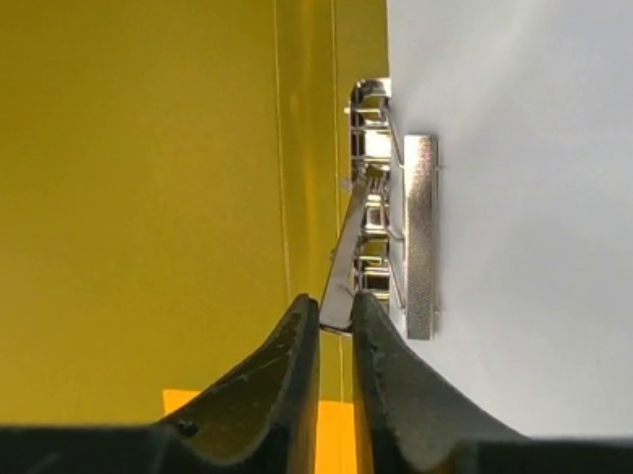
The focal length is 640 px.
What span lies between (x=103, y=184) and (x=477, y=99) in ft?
0.45

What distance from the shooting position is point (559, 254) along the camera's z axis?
19.4cm

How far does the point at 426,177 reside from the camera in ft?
0.66

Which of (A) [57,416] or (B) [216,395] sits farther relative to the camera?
(A) [57,416]

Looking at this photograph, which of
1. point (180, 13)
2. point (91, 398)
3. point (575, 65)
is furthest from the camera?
point (91, 398)

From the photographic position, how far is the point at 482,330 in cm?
20.9

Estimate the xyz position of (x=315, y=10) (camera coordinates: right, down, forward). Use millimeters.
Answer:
(0, -71, 197)

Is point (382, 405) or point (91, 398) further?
point (91, 398)

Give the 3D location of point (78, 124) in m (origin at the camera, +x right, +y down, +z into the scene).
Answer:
(-0.085, -0.040, 0.231)

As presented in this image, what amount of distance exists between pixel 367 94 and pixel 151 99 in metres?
0.07

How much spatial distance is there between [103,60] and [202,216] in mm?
63

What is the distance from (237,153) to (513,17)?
0.10 m

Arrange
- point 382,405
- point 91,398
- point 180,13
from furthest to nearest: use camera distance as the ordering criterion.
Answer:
point 91,398
point 180,13
point 382,405

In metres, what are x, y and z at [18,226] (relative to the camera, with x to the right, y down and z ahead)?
(-0.115, -0.004, 0.252)

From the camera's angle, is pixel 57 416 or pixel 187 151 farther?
pixel 57 416

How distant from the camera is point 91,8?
21.7cm

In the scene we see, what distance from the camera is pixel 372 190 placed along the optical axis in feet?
0.67

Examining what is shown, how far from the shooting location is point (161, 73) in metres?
0.22

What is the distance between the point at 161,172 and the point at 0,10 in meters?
0.08

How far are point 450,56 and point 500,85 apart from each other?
0.69 inches

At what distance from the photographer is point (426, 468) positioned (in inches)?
1.81

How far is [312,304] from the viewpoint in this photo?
140 millimetres

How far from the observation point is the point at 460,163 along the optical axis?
7.74 inches
